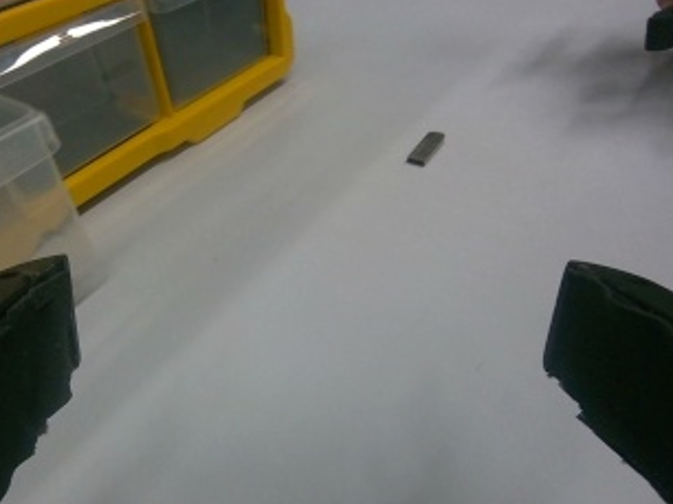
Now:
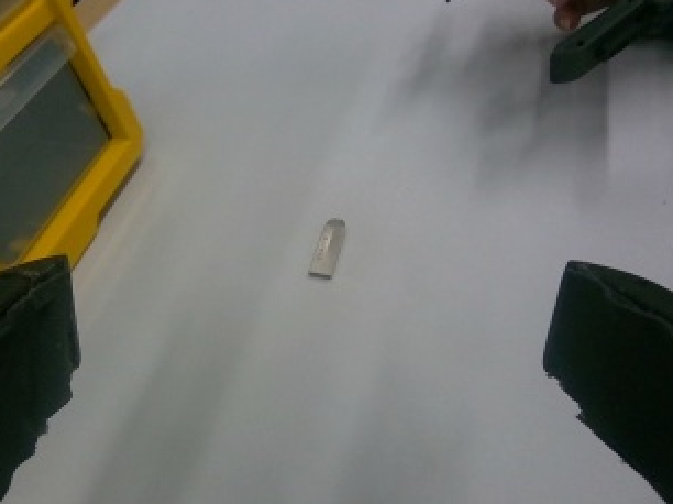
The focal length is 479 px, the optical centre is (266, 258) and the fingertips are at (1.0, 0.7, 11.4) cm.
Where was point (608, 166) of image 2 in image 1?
out of view
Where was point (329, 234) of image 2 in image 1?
[430, 140]
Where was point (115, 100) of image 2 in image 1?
[284, 23]
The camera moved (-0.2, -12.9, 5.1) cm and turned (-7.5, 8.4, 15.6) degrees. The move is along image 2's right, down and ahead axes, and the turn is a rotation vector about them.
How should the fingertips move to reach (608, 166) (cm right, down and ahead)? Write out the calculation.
Same point in image 1: out of view, so can't triangulate
Estimated depth ≈ 26.6 cm
Right of the camera ≈ 19.2 cm
Down from the camera ≈ -5.2 cm
Offset = (right, down, depth) - fingertips = (19.2, -5.2, 26.6) - (1.0, 0.7, 11.4) = (18.2, -5.9, 15.2) cm
Between the fingers? no
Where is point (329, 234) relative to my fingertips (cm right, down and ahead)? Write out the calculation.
Same point in image 1: (430, 140)
Lens distortion: small
Without the rotation = (430, 140) rotated by (7.5, -8.4, -15.6) degrees = (315, 45)
Disparity in y = 45 - 234 = -189 px
Pixels from centre = 45 - 258 = -213 px
Depth = (focal length · move down - pixels from centre · move ahead) / disparity = (479 · (-12.9) - (-213) · 5.1) / (-189) = (-6179.1 - (-1086.3)) / (-189) = -5092.8 / (-189) = 26.9 cm
Right of the camera = (x - centre x) · depth / focal length = (329 - 266) · 26.9 / 479 = 3.5 cm
Down from the camera = (y - centre y) · depth / focal length = (234 - 258) · 26.9 / 479 = -1.3 cm
Offset = (right, down, depth) - fingertips = (3.5, -1.3, 26.9) - (1.0, 0.7, 11.4) = (2.5, -2.0, 15.5) cm
Between the fingers? no
